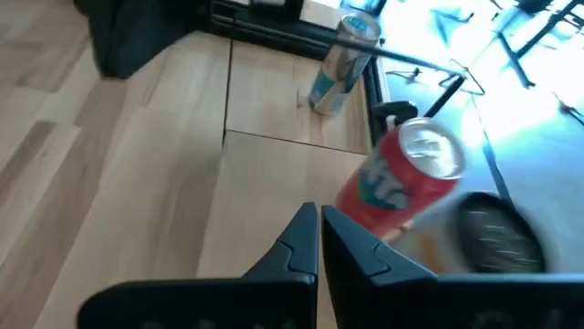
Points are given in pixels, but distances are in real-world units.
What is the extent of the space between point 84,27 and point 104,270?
1.132 feet

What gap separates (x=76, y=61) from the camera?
0.379 metres

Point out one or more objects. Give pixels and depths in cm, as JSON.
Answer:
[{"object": "red can", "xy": [401, 183], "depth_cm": 21.3}]

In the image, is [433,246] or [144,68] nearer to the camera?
[433,246]

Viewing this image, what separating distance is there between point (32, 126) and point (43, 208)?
0.337 feet

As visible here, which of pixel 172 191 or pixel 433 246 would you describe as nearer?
pixel 433 246

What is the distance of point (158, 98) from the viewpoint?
1.255 feet

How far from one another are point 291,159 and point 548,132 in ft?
8.692

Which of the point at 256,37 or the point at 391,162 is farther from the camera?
the point at 256,37

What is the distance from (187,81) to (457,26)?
10.177ft

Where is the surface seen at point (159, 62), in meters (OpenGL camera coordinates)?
(-0.193, 0.144, -0.415)

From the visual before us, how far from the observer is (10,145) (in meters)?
0.303

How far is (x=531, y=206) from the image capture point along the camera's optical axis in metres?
1.711

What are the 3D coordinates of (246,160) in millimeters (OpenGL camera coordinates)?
(-53, 5, -315)

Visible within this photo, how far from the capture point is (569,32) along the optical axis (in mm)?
3111

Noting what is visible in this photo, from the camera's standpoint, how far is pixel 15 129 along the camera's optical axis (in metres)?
0.313

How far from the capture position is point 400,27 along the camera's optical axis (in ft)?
8.065

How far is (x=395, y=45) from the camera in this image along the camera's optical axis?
2295 mm
